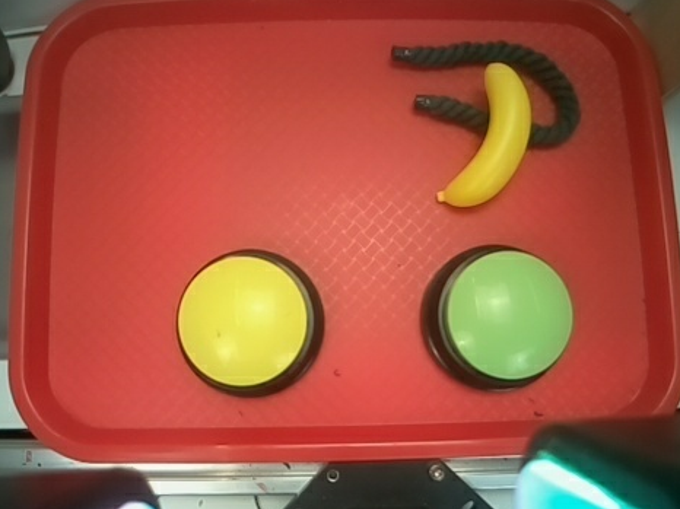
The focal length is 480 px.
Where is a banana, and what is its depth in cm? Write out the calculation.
Pixel: (496, 137)
Opposite edges: (468, 206), (519, 76)
Apparent size = √((519 − 468)² + (206 − 76)²) = 140 px
True size ≈ 8.2 cm
Distance from the camera = focal length × true size / apparent size = 480 × 8.2 / 140 = 28.1 cm
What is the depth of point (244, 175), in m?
0.307
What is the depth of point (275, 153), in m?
0.308
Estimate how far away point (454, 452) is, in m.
0.285
